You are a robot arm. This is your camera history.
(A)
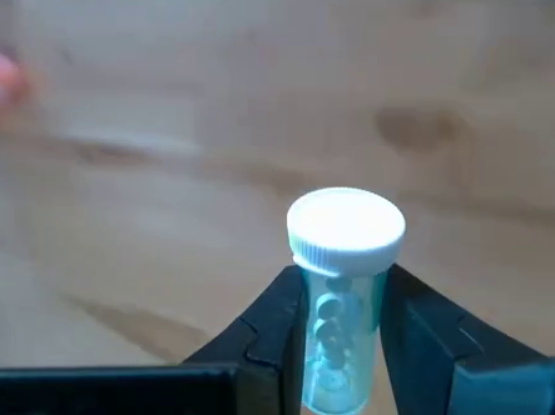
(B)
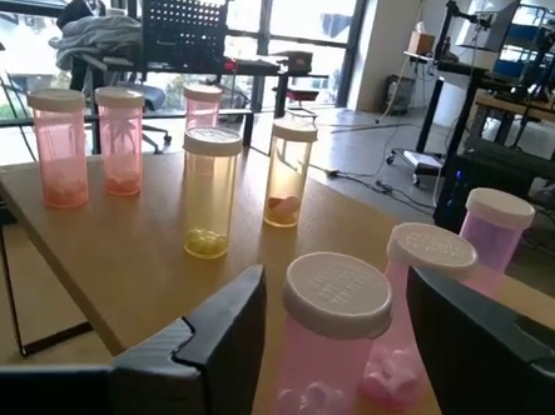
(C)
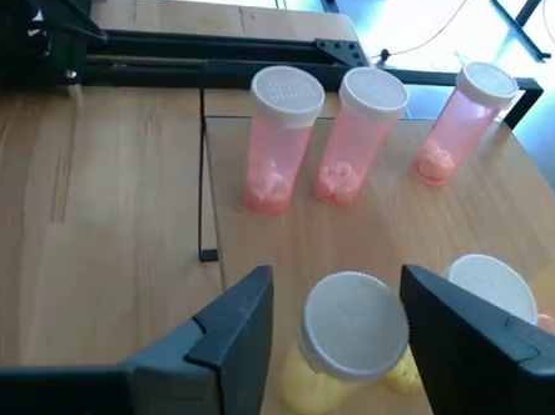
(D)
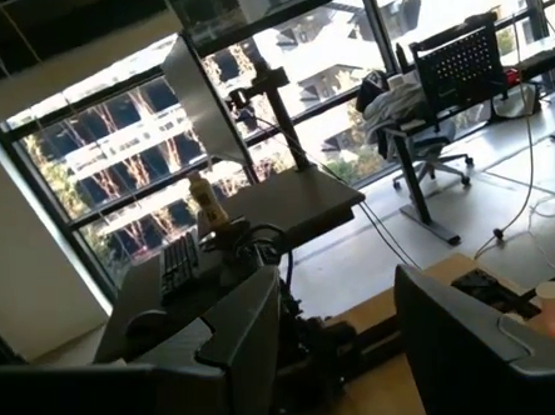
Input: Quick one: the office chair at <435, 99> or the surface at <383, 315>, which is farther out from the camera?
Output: the office chair at <435, 99>
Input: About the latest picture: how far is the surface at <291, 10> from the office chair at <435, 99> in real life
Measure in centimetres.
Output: approximately 181.9 centimeters
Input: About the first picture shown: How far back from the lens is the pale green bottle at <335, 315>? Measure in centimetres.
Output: approximately 10.0 centimeters
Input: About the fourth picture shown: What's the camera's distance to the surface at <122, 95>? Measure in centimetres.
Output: approximately 346.3 centimeters
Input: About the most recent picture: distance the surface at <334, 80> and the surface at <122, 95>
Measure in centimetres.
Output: approximately 181.2 centimeters
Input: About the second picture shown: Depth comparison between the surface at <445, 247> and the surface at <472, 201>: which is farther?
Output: the surface at <472, 201>
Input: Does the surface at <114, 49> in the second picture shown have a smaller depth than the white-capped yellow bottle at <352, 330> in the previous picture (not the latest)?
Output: nope
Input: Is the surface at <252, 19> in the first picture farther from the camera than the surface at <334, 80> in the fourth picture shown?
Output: nope
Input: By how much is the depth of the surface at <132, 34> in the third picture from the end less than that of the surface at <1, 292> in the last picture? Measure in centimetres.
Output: 116.7 centimeters
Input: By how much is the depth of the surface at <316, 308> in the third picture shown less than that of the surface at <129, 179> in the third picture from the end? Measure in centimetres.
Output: 16.8 centimeters
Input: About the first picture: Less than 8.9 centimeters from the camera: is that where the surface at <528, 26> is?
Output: nope
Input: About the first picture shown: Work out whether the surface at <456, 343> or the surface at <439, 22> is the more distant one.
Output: the surface at <439, 22>
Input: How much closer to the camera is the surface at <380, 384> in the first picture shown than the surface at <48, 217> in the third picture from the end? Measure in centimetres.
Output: 4.7 centimeters
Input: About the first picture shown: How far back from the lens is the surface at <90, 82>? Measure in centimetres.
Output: approximately 24.7 centimeters
